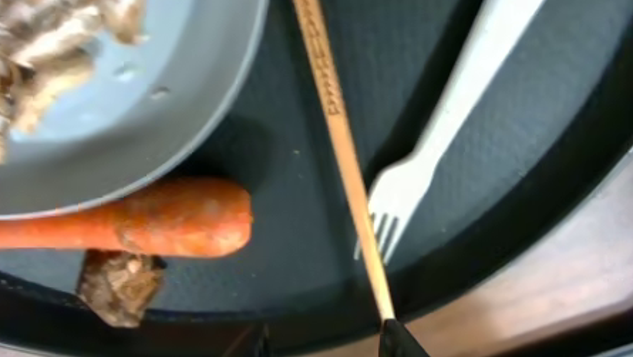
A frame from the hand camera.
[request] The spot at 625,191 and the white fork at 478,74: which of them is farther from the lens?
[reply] the spot at 625,191
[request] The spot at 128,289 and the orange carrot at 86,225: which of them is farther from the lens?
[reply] the spot at 128,289
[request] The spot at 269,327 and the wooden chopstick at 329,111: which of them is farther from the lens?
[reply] the spot at 269,327
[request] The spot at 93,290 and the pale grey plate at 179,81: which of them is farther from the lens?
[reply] the spot at 93,290
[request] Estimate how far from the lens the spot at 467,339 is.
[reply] 30.7 centimeters
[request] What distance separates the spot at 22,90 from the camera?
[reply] 14.9 centimeters
